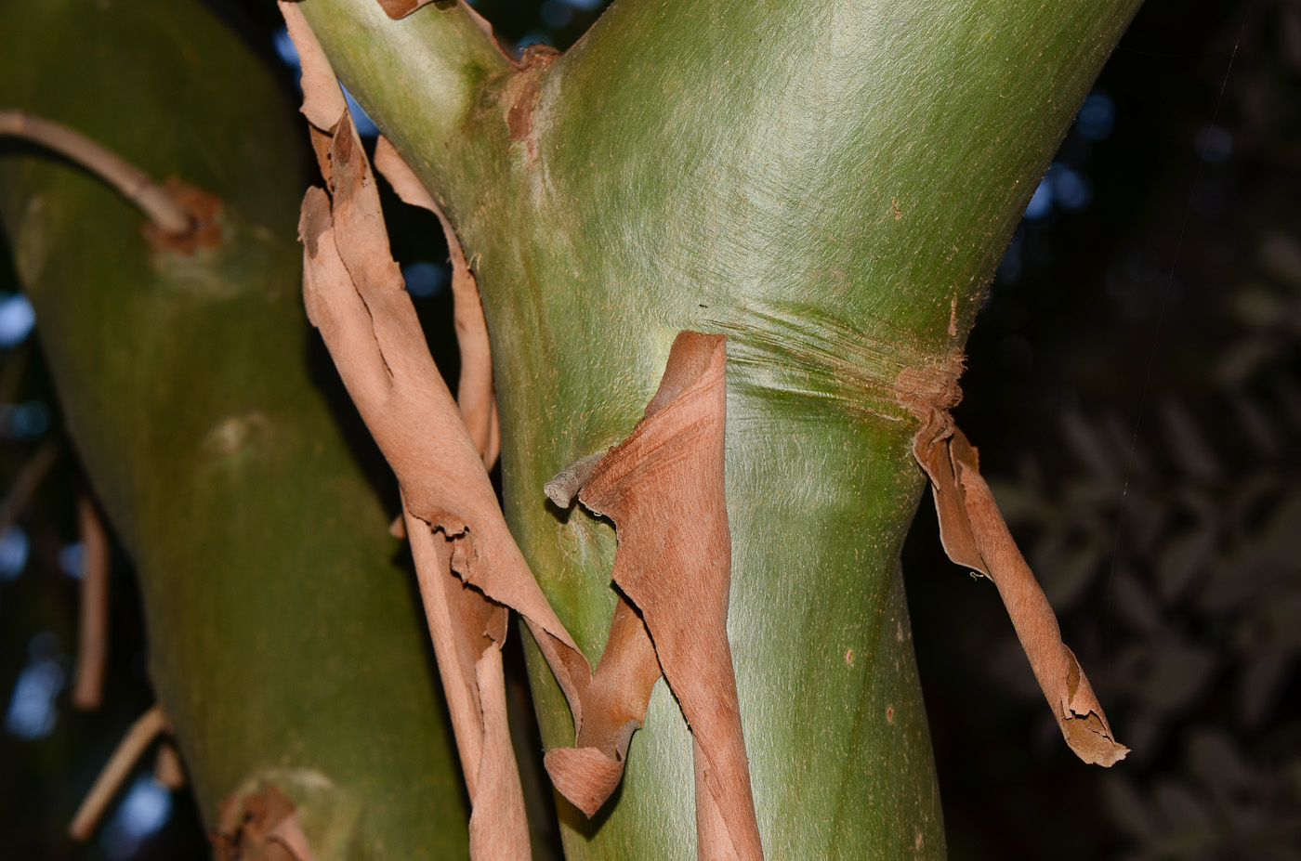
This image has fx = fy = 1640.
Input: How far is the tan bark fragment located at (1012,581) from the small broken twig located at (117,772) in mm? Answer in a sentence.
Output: The segment joining the tan bark fragment located at (1012,581) and the small broken twig located at (117,772) has a length of 330 millimeters.
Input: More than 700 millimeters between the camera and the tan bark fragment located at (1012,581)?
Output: No
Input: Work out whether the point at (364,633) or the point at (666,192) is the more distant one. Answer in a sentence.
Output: Ranking the point at (364,633) and the point at (666,192) by depth, the farther comes out as the point at (364,633).
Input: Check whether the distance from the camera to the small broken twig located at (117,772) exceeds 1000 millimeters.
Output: No
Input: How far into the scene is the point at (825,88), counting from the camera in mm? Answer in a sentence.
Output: The point at (825,88) has a depth from the camera of 367 millimeters.
